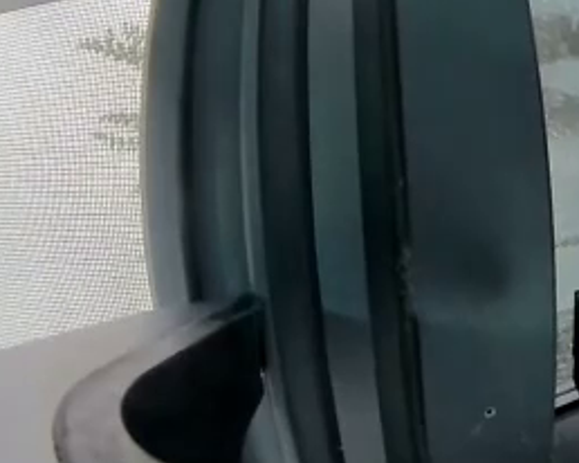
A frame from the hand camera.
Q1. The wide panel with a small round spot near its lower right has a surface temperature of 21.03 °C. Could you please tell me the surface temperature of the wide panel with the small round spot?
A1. 21.03 °C

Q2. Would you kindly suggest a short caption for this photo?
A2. Dark upright frame beside a mesh screen

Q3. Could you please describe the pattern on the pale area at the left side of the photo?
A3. It has a fine grid of thin crossing lines, like a mesh.

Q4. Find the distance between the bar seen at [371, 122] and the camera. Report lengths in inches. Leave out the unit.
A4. 3.2

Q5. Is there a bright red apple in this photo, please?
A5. No, there isn't.

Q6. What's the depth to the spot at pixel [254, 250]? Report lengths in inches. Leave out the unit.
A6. 3.8

